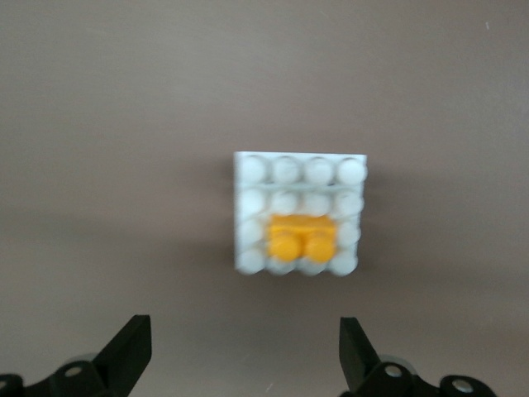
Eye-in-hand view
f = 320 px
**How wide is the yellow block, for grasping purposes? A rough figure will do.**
4 cm

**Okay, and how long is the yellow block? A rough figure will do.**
7 cm

